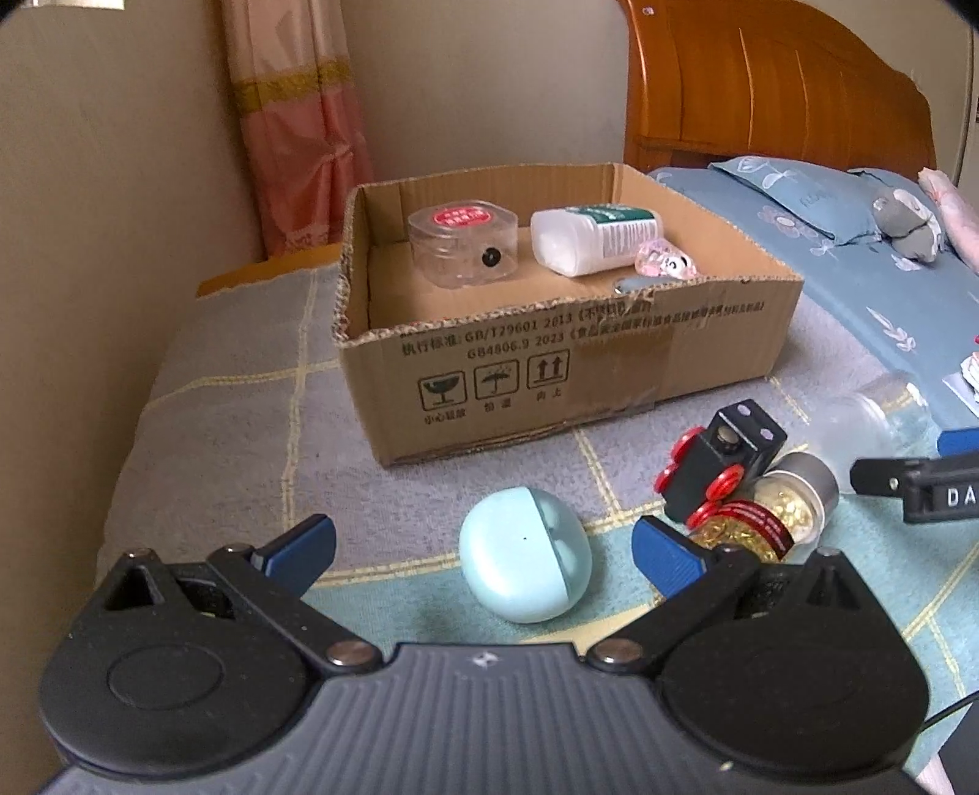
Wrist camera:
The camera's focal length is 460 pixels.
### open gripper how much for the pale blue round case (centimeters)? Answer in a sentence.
My estimate is 5.2 centimetres.

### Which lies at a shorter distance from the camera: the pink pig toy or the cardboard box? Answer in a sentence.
The cardboard box is closest.

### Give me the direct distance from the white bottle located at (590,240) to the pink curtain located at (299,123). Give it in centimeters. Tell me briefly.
Around 65.8 centimetres, point to point.

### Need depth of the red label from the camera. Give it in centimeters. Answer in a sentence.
It's roughly 31.4 centimetres from the lens.

